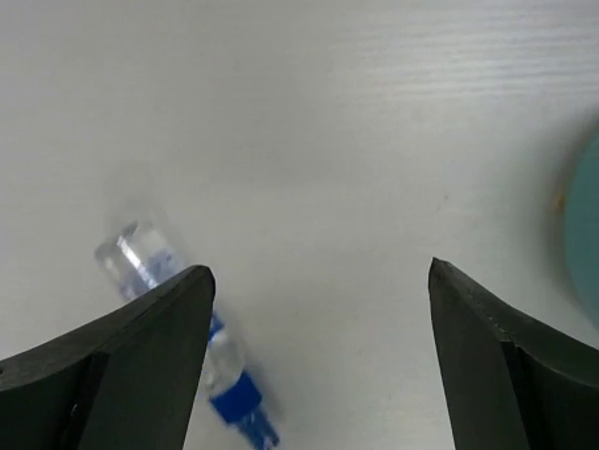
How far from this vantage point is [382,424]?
271 mm

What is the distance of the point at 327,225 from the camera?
0.870 feet

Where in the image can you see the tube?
(164,269)

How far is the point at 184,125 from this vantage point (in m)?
0.270

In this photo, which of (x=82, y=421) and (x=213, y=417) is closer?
(x=82, y=421)

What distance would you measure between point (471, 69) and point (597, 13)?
6.7cm

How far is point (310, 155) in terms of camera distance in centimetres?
26.3

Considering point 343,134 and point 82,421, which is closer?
point 82,421

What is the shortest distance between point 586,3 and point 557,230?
11.3 cm

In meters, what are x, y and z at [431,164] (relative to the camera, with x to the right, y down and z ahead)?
(0.066, -0.030, 0.256)

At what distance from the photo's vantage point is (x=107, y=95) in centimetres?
27.3

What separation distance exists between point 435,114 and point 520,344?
0.188 metres

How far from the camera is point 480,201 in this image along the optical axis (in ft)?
0.836

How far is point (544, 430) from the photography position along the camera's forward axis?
0.216 ft

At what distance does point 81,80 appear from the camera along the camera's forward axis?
0.274m

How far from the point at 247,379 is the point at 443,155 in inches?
5.75

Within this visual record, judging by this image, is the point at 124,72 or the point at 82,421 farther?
the point at 124,72

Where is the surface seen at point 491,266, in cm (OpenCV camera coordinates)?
(9.7, 2.1, 25.7)
